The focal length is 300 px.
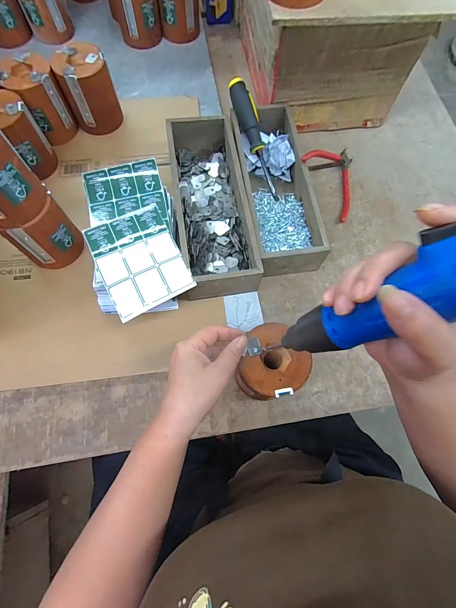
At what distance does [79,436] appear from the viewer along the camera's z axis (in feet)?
1.235

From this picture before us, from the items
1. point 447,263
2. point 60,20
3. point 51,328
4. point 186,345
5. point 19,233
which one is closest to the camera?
point 447,263

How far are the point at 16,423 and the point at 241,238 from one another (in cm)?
38.2

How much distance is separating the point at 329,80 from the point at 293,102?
6.1cm

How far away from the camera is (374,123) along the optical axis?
0.561m

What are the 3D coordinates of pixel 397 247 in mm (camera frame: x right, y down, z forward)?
(101, -34, 179)

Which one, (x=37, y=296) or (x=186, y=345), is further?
(x=37, y=296)

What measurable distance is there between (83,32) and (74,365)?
694 mm

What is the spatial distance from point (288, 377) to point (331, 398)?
0.415 feet

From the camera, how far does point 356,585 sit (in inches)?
6.59

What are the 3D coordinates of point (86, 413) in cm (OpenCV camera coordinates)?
(-18.2, 14.1, 38.7)

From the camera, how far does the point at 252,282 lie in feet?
1.301

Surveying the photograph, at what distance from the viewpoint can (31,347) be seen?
0.414 meters

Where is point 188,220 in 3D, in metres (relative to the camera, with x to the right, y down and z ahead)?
(-0.059, -0.123, 0.445)

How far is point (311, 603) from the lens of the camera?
161mm

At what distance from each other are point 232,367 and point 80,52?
0.534 meters

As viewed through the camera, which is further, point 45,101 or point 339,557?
point 45,101

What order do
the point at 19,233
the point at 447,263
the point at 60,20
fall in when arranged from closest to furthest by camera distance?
the point at 447,263 < the point at 19,233 < the point at 60,20

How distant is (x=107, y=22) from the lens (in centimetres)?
64.6

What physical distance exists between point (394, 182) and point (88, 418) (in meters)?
0.608

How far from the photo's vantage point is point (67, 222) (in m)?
0.408

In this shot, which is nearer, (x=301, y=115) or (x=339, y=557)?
(x=339, y=557)

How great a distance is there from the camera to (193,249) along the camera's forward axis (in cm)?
41.9
